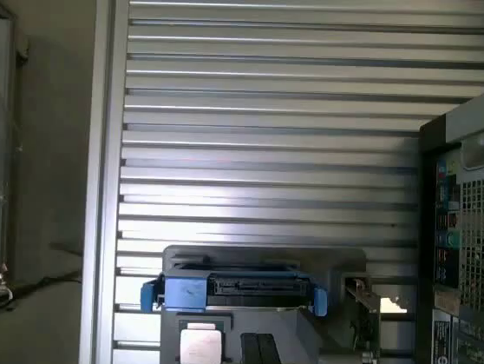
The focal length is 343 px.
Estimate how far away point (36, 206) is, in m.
1.216
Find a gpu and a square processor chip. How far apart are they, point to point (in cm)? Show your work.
Gpu: at (363, 323), depth ≈ 31.5 cm
Square processor chip: at (202, 347), depth ≈ 34.5 cm
Difference across the image ≈ 15.6 cm
Depth difference = 34.5 − 31.5 = 3.0 cm
Distance = √(difference across the image² + depth difference²) = √(15.6² + 3.0²) = 15.9 cm
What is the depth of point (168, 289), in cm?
20.9
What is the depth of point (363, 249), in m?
0.370
